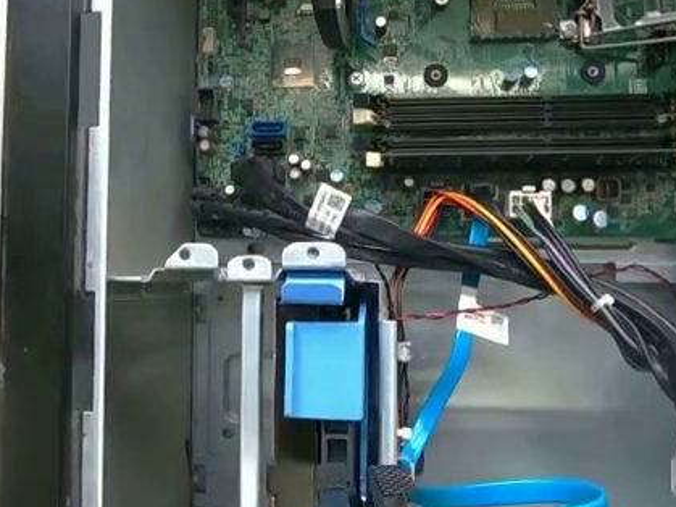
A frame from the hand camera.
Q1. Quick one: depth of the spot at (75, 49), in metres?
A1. 0.167 metres.

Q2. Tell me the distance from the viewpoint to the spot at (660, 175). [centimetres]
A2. I'd estimate 30.4 centimetres.

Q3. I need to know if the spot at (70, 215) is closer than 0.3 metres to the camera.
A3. yes

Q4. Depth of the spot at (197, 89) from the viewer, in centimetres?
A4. The spot at (197, 89) sits about 31.2 centimetres away.

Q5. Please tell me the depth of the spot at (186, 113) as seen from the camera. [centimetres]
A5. The depth is 30.1 centimetres.

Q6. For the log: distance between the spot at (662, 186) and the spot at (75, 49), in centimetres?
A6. Best guess: 26.2 centimetres.

